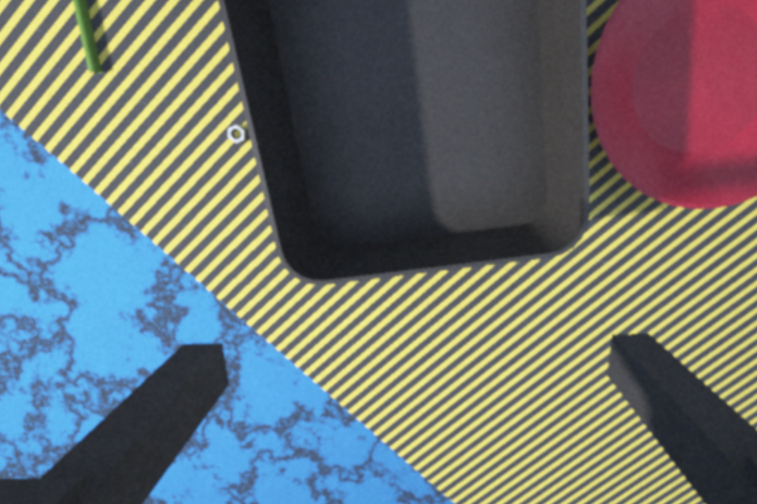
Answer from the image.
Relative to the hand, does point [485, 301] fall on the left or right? right
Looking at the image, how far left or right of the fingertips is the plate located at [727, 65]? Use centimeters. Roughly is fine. 19 centimeters to the right
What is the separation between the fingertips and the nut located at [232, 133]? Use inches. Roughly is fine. 8 inches
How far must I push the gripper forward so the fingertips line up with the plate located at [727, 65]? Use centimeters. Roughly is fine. 15 centimeters
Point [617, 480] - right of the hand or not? yes
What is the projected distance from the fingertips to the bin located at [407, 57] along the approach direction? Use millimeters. 153 millimeters
